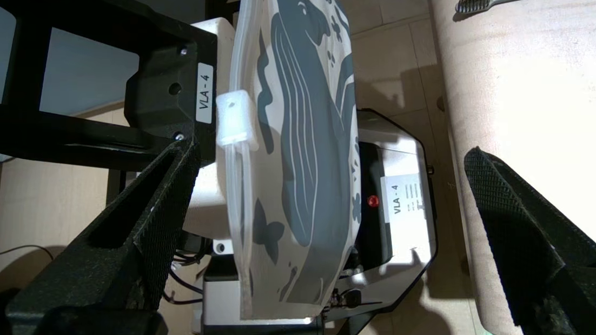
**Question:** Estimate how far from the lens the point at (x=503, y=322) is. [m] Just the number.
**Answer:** 0.229

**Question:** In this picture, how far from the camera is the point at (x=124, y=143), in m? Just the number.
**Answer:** 0.181

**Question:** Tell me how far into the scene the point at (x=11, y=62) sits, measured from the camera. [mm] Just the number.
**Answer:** 188

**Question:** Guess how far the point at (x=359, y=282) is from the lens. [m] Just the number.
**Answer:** 0.743

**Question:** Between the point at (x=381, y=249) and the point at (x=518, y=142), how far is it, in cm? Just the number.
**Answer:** 53.5

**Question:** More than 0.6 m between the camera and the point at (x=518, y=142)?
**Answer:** No

